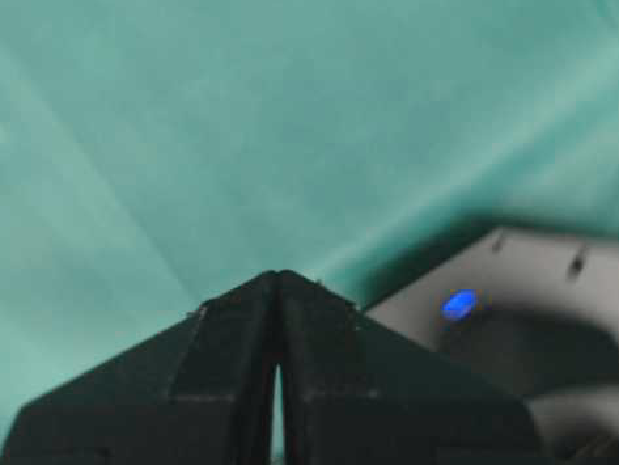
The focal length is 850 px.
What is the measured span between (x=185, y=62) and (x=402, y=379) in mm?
329

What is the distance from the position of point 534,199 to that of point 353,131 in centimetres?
9.2

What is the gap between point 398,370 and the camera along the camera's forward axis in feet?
0.32

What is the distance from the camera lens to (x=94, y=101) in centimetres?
41.0

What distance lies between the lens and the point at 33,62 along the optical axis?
40.5cm

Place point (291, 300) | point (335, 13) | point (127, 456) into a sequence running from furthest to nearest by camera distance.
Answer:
point (335, 13) > point (291, 300) > point (127, 456)

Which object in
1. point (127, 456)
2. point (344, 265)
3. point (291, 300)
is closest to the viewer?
point (127, 456)

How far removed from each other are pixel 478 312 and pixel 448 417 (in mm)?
347

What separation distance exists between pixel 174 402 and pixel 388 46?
32.9 centimetres

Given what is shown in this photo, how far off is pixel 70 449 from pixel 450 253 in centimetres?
35.4

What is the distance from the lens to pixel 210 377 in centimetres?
9.6

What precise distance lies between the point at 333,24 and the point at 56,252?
0.597 ft

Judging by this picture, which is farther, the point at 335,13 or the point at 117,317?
the point at 117,317

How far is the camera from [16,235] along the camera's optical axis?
43.4 cm

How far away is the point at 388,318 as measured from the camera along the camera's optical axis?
423 millimetres

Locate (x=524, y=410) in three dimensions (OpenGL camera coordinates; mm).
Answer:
(22, -18, -87)

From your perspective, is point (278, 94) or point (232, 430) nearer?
point (232, 430)

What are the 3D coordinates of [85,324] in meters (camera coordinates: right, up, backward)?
(-0.120, -0.049, -0.451)

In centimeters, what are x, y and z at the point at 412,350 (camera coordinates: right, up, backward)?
(1.3, -1.5, -10.7)

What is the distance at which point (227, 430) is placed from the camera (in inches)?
3.37

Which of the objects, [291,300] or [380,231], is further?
[380,231]

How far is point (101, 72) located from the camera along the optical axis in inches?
15.95

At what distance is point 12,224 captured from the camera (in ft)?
1.42
